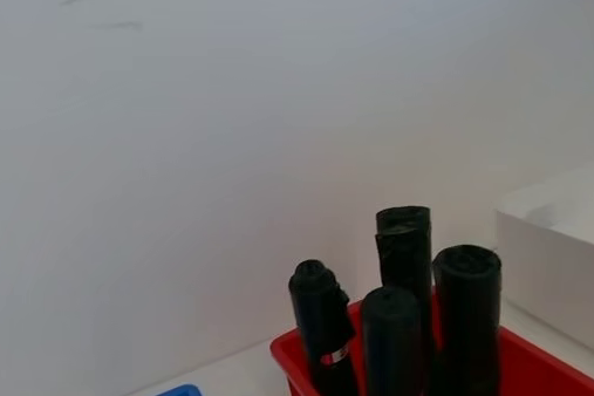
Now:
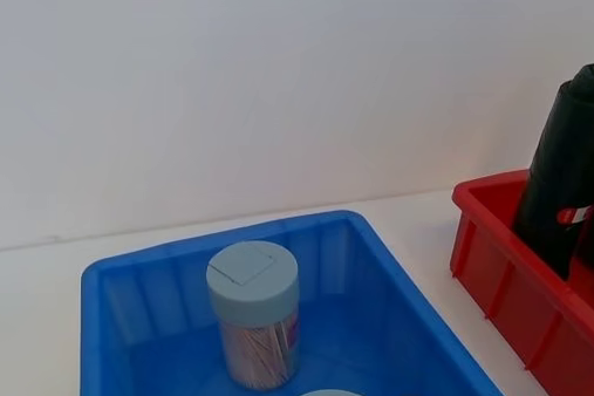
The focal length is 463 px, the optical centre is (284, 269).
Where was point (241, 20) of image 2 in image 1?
[88, 260]
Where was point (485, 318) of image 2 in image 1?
out of view
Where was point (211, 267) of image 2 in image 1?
out of view
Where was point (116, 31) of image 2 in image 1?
out of view
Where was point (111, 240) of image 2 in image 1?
out of view
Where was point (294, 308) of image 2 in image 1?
out of view
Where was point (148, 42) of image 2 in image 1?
[19, 293]
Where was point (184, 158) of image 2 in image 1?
[70, 363]
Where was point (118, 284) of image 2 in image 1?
out of view
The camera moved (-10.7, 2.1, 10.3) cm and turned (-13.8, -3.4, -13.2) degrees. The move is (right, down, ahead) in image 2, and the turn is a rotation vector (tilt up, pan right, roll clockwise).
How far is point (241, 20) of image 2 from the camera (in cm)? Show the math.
Same point in image 1: (88, 260)
Lens distortion: small
Corrected for the turn = (88, 260) rotated by (13.8, 3.4, 13.2) degrees = (132, 105)
Parallax in x = 132 − 241 = -109 px
Pixels from centre = 132 − 284 = -152 px
Depth = (focal length × move right − pixels from centre × move ahead) ÷ parallax = (463 × (-10.7) − (-152) × 10.3) ÷ (-109) = (-4954.1 − (-1565.6)) ÷ (-109) = -3388.5 ÷ (-109) = 31.1 cm
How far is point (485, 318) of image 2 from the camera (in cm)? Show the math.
Same point in image 1: out of view, so can't triangulate
Depth by eye ≈ 31.2 cm
